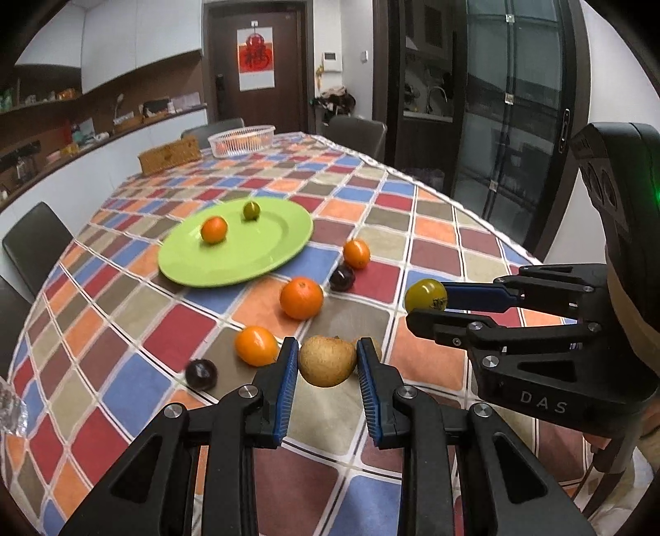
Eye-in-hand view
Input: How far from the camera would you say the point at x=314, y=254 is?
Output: 318 mm or so.
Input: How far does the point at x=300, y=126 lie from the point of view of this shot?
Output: Maybe 2236 mm.
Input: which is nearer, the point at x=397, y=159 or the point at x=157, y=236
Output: The point at x=157, y=236.
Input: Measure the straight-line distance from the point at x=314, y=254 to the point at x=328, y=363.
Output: That's roughly 223 mm.
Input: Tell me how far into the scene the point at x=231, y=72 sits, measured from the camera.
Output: The point at x=231, y=72 sits about 1619 mm away.
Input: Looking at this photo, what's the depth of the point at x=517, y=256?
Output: Approximately 320 mm.
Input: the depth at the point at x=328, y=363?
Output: 107 mm.
